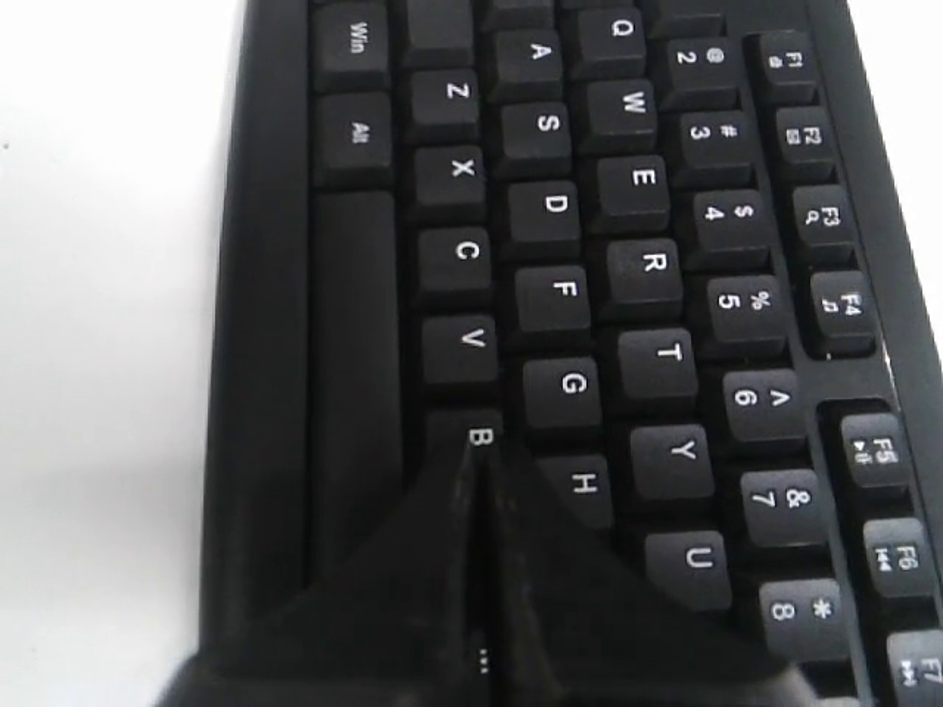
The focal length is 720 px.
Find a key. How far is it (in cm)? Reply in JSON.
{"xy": [348, 43], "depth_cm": 16.2}
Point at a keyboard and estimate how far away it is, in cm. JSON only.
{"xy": [597, 231], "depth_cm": 15.1}
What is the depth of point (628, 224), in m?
0.150
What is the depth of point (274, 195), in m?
0.154
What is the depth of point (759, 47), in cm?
16.2
